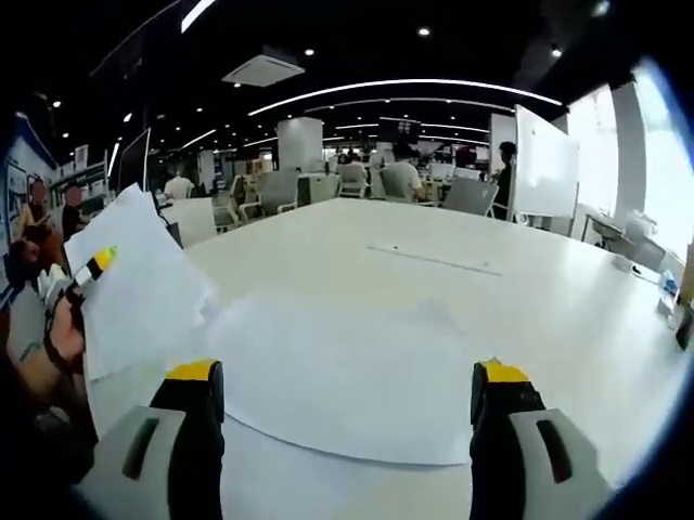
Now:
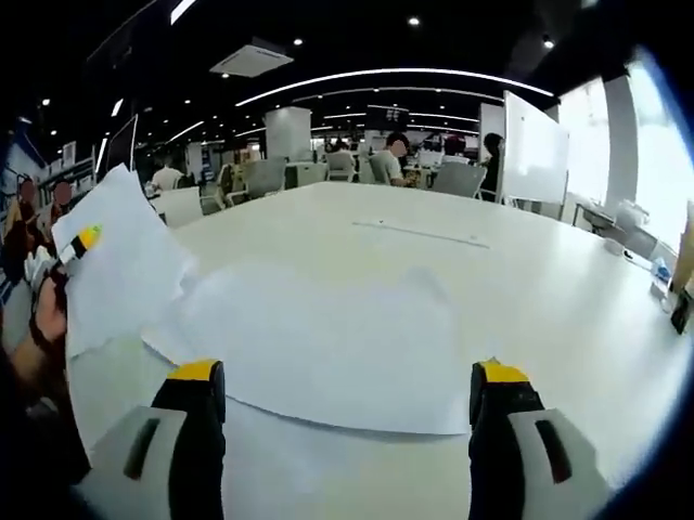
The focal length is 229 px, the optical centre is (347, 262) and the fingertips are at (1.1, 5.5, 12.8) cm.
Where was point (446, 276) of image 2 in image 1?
[456, 307]
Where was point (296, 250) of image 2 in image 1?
[312, 279]
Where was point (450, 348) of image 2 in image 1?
[457, 382]
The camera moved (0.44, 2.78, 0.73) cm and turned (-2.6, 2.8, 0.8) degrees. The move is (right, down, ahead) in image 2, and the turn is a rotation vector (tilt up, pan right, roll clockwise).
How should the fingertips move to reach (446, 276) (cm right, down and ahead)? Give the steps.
Same point in image 1: (456, 307)
Lens distortion: too large to triangulate
Depth by eye ≈ 28.3 cm
Right of the camera ≈ 13.1 cm
Down from the camera ≈ 1.8 cm
From the fingertips = (right, down, depth) - fingertips = (13.1, 1.8, 28.3) - (1.1, 5.5, 12.8) = (12.0, -3.7, 15.5) cm
Would the fingertips close on that exact spot? no
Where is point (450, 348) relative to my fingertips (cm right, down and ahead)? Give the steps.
Same point in image 1: (457, 382)
Lens distortion: too large to triangulate
Depth by eye ≈ 17.4 cm
Right of the camera ≈ 8.9 cm
Down from the camera ≈ 7.4 cm
From the fingertips = (right, down, depth) - fingertips = (8.9, 7.4, 17.4) - (1.1, 5.5, 12.8) = (7.8, 1.9, 4.6) cm
Would the fingertips close on that exact spot? no
